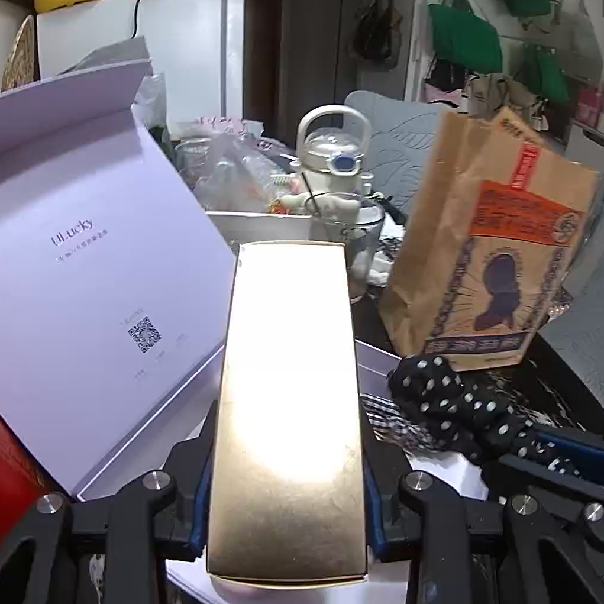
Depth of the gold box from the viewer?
From the viewpoint of this photo, the gold box is 2.9 inches away.
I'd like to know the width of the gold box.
To fit around the gold box, the fingers should spread 1.4 inches.
